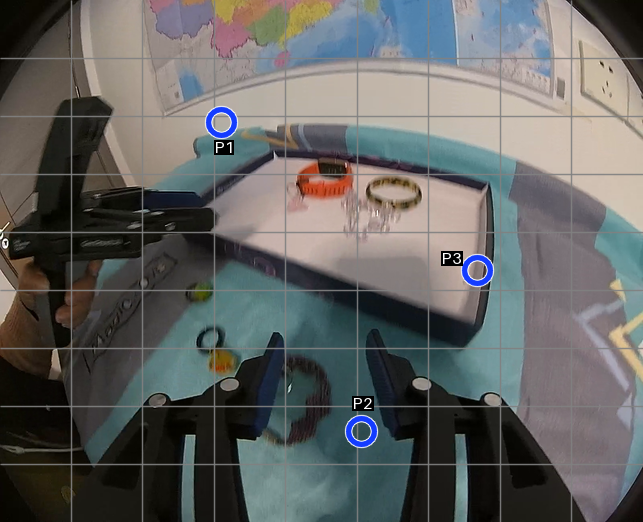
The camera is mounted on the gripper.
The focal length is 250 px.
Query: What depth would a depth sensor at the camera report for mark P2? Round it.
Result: roughly 0.11 m
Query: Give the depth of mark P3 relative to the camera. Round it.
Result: roughly 0.17 m
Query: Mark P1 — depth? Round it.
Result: roughly 0.46 m
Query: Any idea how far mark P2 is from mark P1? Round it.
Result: roughly 0.62 m
